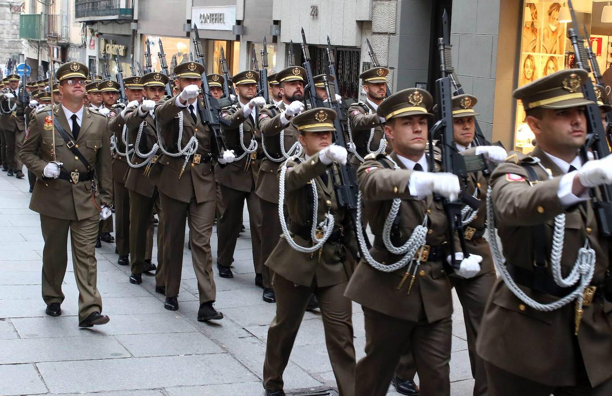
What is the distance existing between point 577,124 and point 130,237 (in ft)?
19.4

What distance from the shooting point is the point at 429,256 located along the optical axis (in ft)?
13.2

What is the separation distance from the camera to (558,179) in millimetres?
2768

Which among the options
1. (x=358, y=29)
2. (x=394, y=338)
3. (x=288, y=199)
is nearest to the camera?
(x=394, y=338)

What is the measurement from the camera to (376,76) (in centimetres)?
827

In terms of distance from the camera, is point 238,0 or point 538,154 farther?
point 238,0

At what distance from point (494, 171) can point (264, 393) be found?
2.44 m

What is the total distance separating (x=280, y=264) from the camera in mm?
4848

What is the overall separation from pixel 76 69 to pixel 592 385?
4.83 m

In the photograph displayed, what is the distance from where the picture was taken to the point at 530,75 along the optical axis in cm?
1053

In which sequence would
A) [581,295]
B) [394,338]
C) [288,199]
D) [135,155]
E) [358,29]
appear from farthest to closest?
[358,29] > [135,155] > [288,199] > [394,338] > [581,295]

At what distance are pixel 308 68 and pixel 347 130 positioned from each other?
1.52 meters

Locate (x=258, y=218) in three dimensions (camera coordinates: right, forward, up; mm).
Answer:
(-485, 7938, -212)

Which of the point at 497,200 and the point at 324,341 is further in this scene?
the point at 324,341

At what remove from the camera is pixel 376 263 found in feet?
13.2

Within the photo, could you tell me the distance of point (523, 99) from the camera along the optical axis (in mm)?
3326

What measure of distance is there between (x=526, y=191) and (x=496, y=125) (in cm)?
812

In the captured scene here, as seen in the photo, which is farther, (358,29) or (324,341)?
(358,29)

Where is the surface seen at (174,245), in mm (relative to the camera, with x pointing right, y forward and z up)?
(-1194, 7035, -430)

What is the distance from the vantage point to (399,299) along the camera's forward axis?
3945 mm

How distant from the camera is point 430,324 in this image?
3.96 m

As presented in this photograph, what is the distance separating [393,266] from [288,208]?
1.16 metres

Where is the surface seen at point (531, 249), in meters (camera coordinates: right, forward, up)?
(0.92, 3.18, -0.21)
